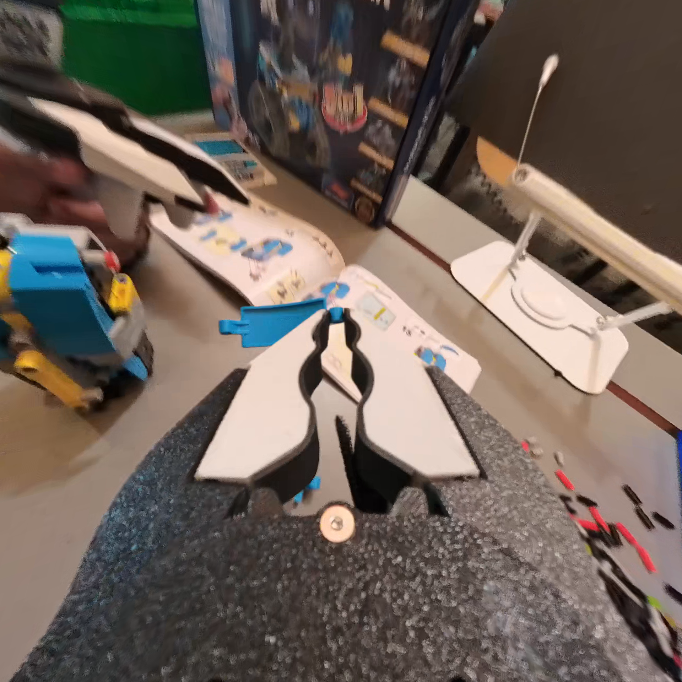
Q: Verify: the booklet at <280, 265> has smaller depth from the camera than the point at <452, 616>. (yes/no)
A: no
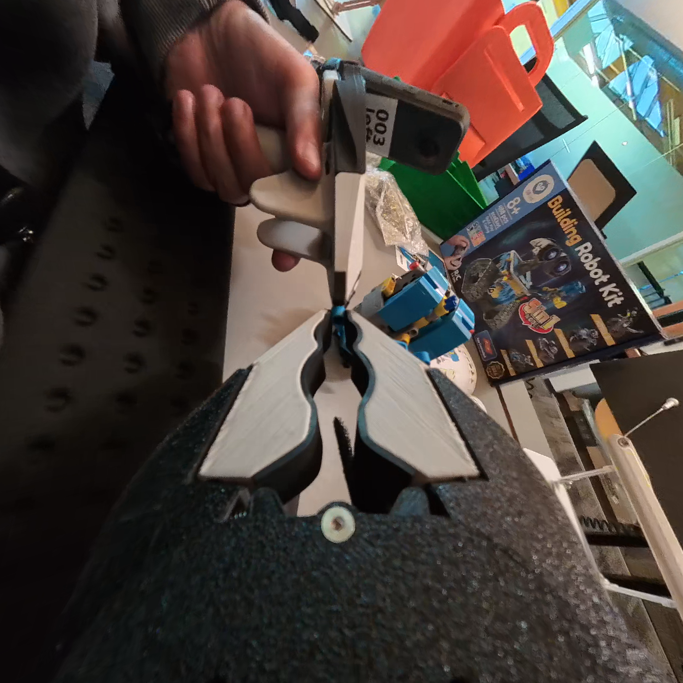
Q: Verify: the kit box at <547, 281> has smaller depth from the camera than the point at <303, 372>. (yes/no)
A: no
